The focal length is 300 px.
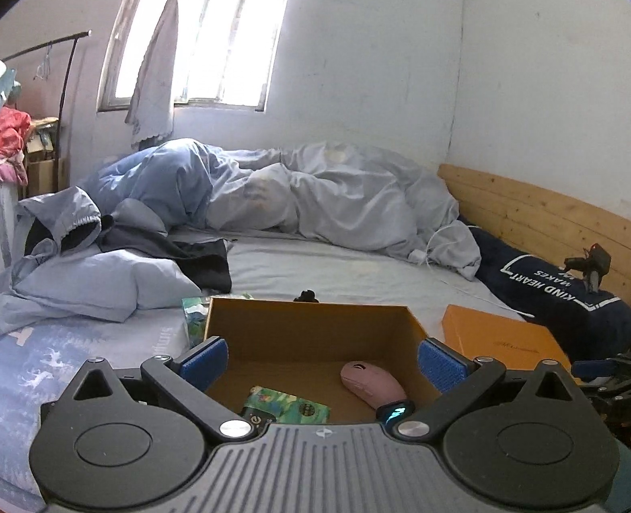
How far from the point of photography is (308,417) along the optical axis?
10.63 inches

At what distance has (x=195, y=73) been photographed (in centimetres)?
114.5

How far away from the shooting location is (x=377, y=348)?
418 mm

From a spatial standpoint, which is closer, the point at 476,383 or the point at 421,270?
the point at 476,383

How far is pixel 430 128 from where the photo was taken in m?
1.420

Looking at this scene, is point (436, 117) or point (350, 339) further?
point (436, 117)

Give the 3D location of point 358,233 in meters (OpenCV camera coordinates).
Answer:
(0.134, -0.071, 0.941)

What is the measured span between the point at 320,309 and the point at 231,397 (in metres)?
0.155

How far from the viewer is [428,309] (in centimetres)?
63.3

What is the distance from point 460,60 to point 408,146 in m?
0.660

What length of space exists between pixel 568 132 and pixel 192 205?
1339 mm

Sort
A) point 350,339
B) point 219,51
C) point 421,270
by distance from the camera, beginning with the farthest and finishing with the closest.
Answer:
point 219,51 → point 421,270 → point 350,339

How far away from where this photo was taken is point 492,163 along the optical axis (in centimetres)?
116.8

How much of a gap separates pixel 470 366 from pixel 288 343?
12.40 inches

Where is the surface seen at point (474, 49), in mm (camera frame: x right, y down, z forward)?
(838, -1139, 1171)

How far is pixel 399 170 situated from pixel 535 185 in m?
0.574

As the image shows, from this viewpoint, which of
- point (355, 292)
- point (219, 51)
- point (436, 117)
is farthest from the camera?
point (436, 117)

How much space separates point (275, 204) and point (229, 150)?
0.446 meters

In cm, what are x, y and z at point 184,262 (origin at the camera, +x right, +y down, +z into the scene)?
(-26.2, 1.0, 56.2)

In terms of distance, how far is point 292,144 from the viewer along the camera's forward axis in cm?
130.8

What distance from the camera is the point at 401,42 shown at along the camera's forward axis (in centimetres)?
121.3

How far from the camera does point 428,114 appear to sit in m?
1.391

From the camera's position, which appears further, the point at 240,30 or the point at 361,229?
the point at 240,30
